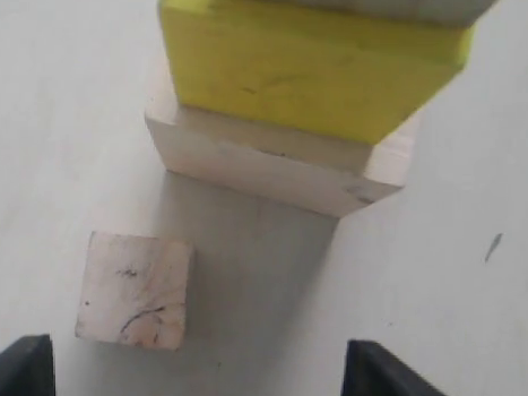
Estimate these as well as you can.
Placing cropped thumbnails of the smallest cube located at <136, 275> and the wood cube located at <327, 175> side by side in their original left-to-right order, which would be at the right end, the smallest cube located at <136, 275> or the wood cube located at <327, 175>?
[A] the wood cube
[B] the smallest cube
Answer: [A]
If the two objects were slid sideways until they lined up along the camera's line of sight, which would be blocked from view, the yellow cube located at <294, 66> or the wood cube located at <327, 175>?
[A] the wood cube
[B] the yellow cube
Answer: [A]
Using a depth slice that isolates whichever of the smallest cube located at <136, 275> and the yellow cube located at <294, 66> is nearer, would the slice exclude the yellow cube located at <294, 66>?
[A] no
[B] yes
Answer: [A]
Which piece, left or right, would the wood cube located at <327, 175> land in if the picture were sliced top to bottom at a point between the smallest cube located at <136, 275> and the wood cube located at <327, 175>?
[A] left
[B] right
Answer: [B]
